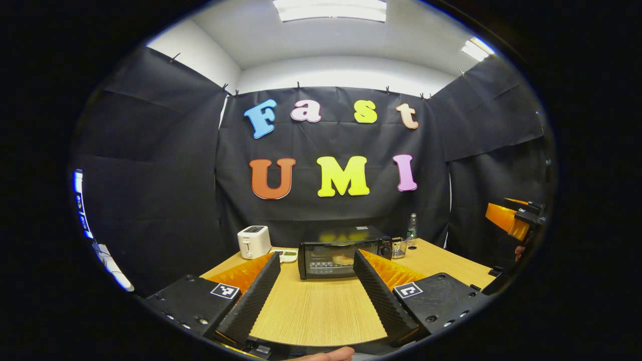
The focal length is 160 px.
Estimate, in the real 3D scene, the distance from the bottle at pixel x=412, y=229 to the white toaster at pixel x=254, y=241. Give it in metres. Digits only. 0.809
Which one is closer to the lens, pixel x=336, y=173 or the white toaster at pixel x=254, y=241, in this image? white toaster at pixel x=254, y=241
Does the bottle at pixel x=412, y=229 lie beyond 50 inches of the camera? No
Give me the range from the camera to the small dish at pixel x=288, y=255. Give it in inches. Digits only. 28.1
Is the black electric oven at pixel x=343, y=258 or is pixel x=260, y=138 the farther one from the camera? pixel x=260, y=138
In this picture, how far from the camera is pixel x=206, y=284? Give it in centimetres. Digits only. 6.0
